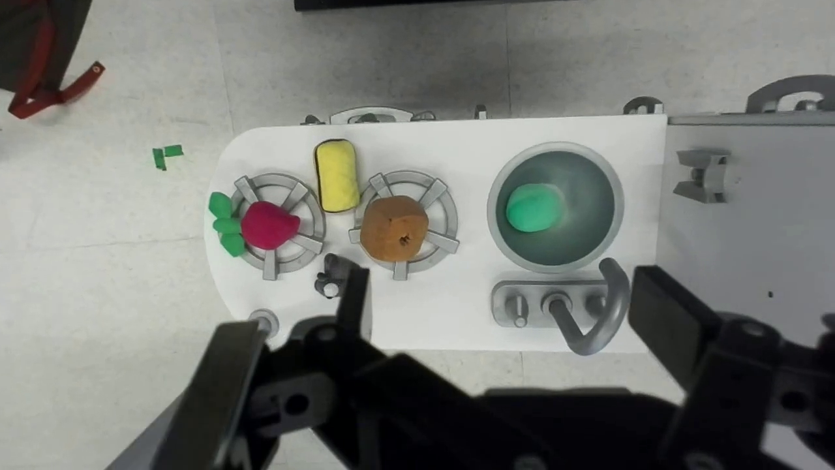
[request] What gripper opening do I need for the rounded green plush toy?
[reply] About 7.1cm
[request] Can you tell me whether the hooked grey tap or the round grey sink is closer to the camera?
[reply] The hooked grey tap
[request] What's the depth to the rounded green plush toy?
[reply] About 59.3cm
